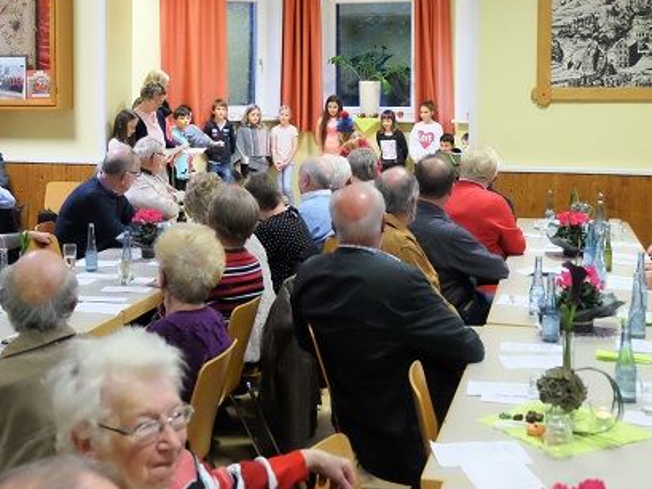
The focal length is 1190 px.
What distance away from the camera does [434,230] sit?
5.81m

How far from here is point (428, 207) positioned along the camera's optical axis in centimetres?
594

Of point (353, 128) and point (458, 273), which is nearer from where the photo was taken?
point (458, 273)

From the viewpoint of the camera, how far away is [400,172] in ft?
17.8

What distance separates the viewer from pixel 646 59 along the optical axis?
9.99m

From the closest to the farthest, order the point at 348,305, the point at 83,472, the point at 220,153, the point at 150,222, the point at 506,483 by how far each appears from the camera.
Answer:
1. the point at 83,472
2. the point at 506,483
3. the point at 348,305
4. the point at 150,222
5. the point at 220,153

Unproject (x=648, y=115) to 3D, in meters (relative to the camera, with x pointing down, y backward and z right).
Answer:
(-1.07, -10.06, 2.65)

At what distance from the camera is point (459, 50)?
13891 millimetres

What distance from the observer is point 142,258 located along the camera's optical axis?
6.44 meters

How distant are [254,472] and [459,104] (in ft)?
37.7

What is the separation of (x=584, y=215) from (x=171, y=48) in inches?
312

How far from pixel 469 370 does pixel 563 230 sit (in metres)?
3.14

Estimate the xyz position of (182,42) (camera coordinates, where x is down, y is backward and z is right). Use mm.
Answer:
(-2342, -13705, -1659)

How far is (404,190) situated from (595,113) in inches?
204

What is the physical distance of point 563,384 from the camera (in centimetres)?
312

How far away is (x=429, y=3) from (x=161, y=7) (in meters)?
3.09

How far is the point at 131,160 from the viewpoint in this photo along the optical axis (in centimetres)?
707

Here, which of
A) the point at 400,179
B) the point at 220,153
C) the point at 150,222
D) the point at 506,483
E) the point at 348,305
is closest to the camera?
the point at 506,483

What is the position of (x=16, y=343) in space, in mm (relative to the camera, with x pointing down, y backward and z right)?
(262, -3109, -819)

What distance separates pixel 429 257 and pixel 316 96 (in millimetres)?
8488

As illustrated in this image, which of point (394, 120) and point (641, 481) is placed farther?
point (394, 120)

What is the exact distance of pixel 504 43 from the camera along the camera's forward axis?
10.2m
